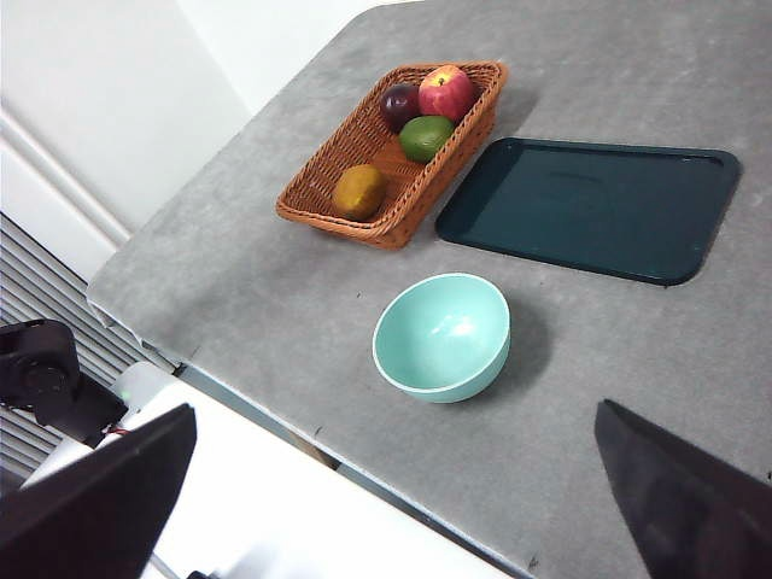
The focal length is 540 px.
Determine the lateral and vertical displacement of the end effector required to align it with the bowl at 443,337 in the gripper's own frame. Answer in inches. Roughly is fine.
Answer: 2 in right, 6 in down
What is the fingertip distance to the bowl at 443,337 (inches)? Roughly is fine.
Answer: 15 in
